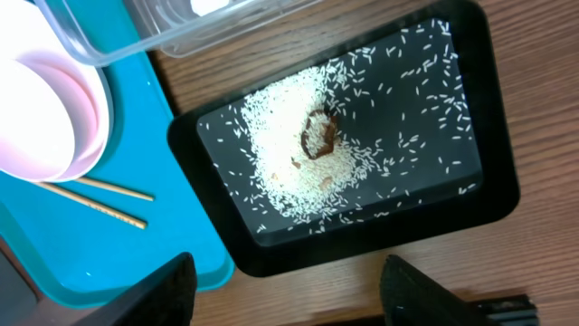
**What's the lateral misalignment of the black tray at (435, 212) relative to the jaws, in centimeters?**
15 right

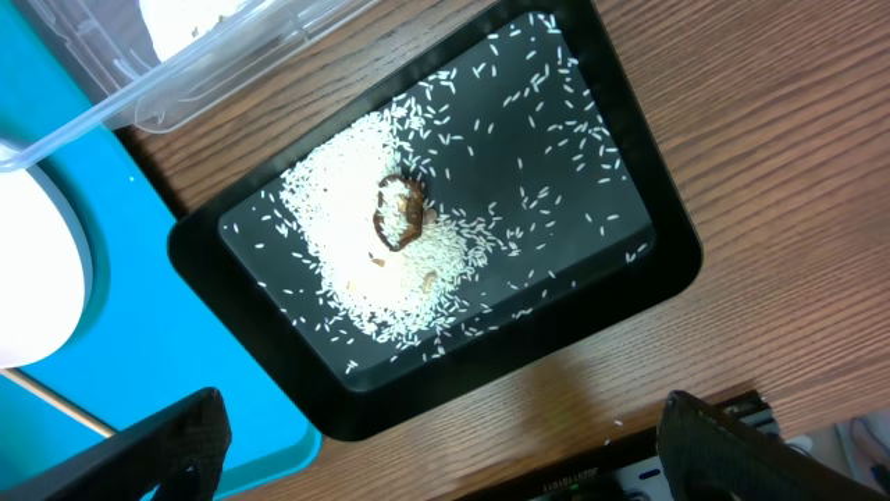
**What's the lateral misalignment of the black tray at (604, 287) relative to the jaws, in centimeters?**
11 right

